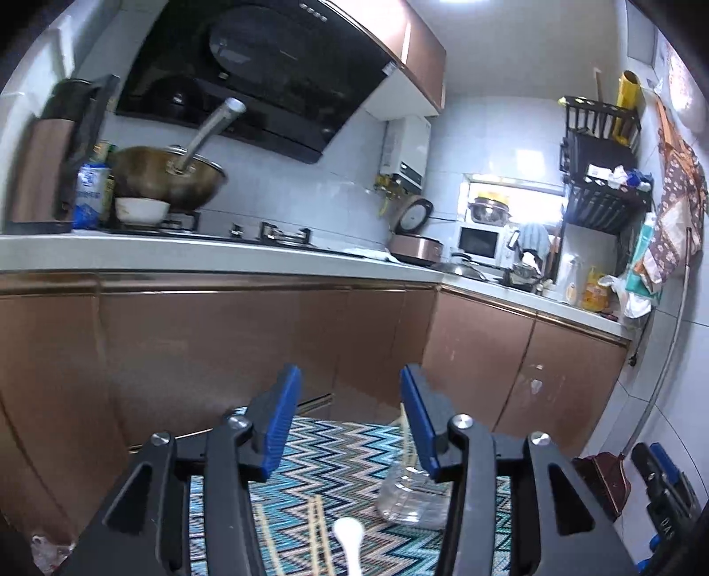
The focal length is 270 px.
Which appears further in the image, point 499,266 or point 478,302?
point 499,266

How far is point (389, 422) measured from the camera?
117.6cm

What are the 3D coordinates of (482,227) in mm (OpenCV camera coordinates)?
(815, -442, 1511)

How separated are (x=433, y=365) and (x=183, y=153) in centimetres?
121.5

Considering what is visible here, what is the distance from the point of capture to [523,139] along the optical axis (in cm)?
130.4

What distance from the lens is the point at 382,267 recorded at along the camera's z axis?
777mm

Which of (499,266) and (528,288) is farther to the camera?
(499,266)

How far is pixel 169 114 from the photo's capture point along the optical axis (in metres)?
0.59

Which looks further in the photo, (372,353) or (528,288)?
(528,288)

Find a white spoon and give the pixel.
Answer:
[349, 538]

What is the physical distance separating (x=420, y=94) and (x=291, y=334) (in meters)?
1.24

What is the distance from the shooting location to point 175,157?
0.40 m

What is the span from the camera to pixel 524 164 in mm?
1336

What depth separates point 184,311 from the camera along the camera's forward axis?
0.39 m

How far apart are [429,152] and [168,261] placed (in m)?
1.91

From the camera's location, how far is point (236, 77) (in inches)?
22.87

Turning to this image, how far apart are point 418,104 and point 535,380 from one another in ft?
4.67

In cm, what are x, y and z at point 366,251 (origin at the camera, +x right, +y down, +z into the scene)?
(5.9, -18.2, 105.8)
